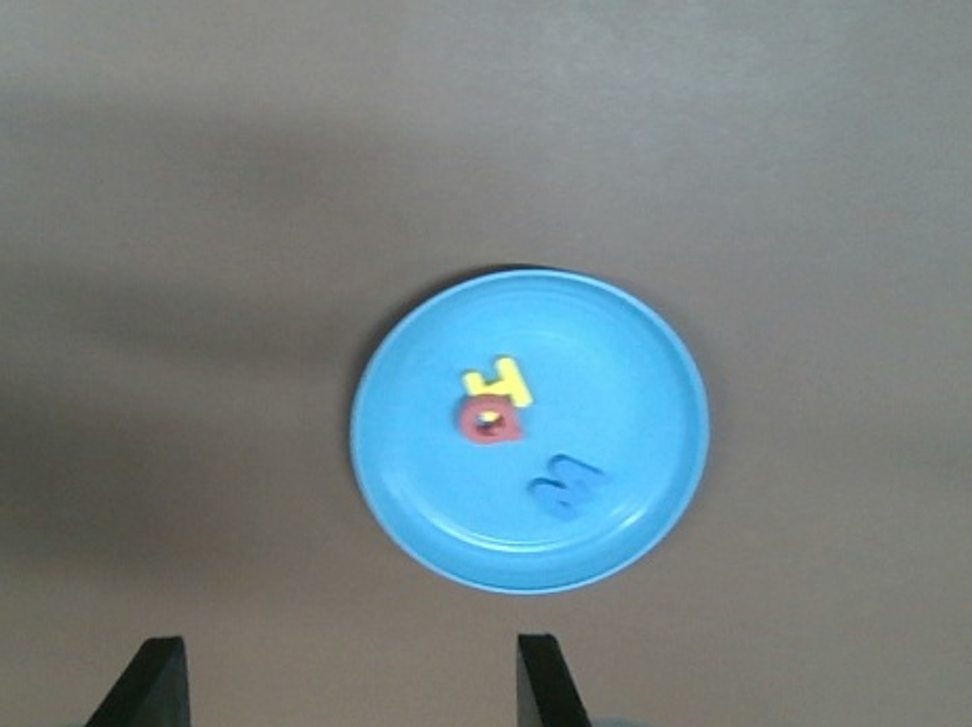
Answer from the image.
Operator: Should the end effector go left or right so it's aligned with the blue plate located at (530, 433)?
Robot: right
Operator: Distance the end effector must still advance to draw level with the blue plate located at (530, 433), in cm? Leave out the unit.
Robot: 31.4
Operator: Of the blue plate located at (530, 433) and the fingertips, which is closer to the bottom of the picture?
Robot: the fingertips
